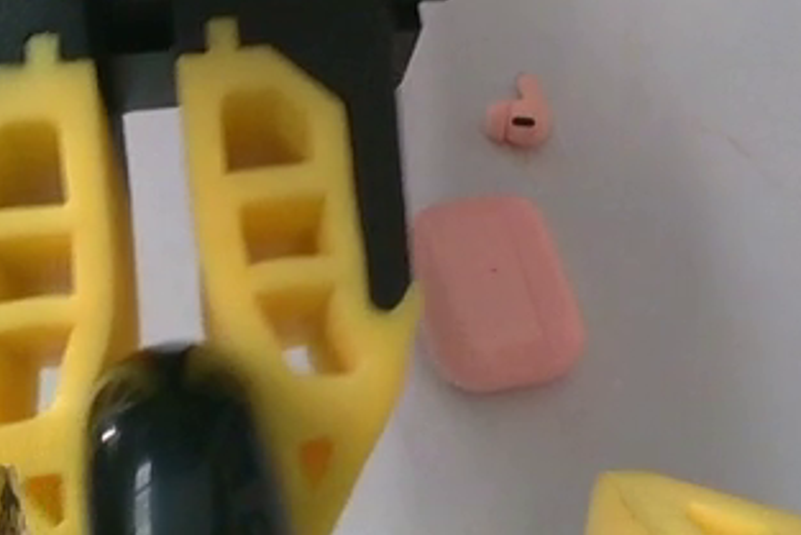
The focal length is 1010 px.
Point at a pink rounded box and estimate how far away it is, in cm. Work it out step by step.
Pixel: (497, 290)
Edge pixels: (481, 194), (515, 391)
Size in pixels = √((515 - 481)² + (391 - 194)²) = 200 px
Real size ≈ 5.9 cm
Distance = focal length × real size / size in pixels = 1010 × 5.9 / 200 = 29.8 cm
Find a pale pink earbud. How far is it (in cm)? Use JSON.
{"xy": [515, 116], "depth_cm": 33.2}
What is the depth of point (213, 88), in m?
0.12
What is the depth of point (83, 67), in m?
0.12
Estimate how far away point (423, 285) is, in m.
0.29
